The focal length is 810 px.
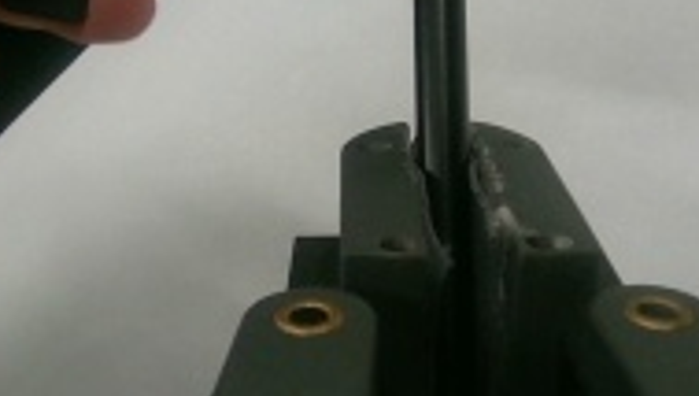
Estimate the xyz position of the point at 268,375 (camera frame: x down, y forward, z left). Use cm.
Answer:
(1.4, 6.5, 0.6)

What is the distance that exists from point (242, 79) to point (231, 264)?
0.108 metres

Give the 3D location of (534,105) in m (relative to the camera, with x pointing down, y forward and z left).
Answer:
(-0.026, 0.223, -0.052)

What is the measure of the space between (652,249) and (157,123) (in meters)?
0.245

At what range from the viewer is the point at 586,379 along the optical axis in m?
0.071

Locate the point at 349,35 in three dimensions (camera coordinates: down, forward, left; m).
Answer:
(-0.062, 0.310, 0.000)

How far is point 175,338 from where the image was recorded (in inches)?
9.88

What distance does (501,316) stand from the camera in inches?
3.13

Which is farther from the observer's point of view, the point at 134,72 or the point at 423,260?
the point at 134,72

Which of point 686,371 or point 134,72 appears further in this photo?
point 134,72

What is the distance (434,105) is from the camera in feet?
0.326

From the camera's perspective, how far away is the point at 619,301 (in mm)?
74

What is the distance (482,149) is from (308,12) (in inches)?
9.94

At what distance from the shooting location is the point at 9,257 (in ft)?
1.173

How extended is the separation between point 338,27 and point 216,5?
0.113 meters

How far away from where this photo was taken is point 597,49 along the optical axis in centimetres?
22.3

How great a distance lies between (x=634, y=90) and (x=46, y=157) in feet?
0.999

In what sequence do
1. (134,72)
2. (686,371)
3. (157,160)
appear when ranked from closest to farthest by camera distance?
1. (686,371)
2. (157,160)
3. (134,72)

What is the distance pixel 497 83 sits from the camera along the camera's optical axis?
239mm

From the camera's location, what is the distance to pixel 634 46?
21.6 cm

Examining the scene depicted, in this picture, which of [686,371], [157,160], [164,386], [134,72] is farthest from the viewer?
[134,72]

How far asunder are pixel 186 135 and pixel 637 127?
0.197 meters
